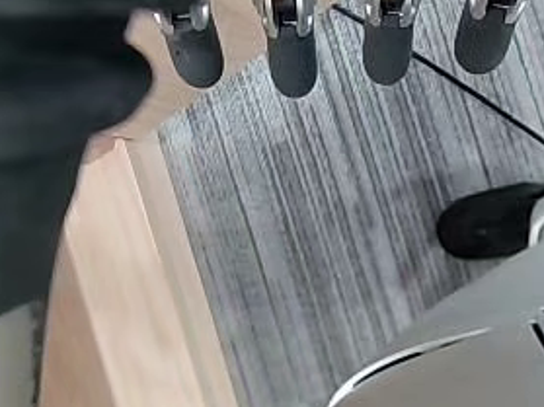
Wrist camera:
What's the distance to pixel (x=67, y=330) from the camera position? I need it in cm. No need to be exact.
68 centimeters.

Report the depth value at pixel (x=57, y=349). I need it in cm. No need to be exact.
69 centimeters.

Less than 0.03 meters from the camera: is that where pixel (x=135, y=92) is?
No.

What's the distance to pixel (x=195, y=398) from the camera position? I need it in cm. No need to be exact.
64 centimeters.

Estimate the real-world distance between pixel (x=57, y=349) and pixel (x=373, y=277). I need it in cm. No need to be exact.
36 centimeters.

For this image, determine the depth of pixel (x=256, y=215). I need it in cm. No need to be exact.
69 centimeters.

